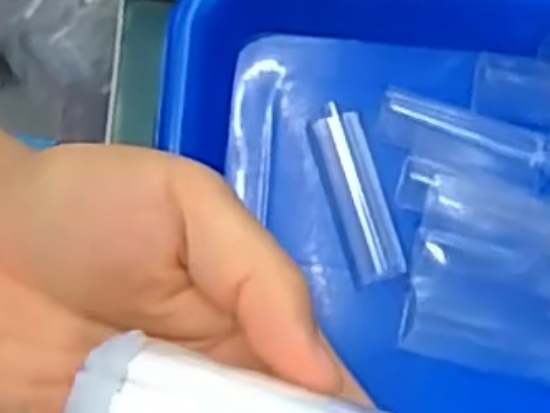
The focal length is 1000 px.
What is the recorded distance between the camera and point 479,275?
310 mm

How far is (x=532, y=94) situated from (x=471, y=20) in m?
0.031

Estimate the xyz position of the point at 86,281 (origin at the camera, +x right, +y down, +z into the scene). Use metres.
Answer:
(-0.043, 0.017, 0.232)

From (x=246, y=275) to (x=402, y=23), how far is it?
0.131 m

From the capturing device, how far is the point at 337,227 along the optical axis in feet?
1.031

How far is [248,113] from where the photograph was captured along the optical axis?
0.321 meters

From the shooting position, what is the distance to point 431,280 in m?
0.310

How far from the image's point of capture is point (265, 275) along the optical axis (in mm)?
228

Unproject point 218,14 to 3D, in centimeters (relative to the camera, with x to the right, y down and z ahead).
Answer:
(-1.8, -6.1, 31.1)

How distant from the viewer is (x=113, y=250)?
0.750 feet

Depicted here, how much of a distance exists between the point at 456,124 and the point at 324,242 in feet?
0.189

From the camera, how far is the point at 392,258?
0.311 m

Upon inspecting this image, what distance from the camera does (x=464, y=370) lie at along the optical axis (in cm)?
30.5

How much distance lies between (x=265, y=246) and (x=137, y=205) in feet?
0.100

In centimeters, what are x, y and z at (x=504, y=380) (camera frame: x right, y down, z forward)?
(6.7, 5.0, 30.5)

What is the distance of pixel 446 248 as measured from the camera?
1.024 feet
